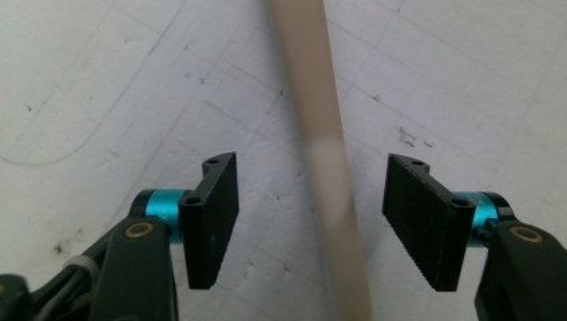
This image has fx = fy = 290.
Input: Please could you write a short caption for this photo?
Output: Gripper jaws either side of a beige rod
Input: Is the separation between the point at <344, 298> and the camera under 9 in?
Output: yes
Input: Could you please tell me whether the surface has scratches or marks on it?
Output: Yes, it does.
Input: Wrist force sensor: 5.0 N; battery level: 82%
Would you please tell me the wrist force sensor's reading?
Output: 5.0 N
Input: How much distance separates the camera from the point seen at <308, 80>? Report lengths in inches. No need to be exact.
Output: The estimated depth of the point seen at <308, 80> from the camera is 4 in.
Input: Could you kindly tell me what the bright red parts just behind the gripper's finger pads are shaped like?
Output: They're teal-blue, not red, and look cylindrical.
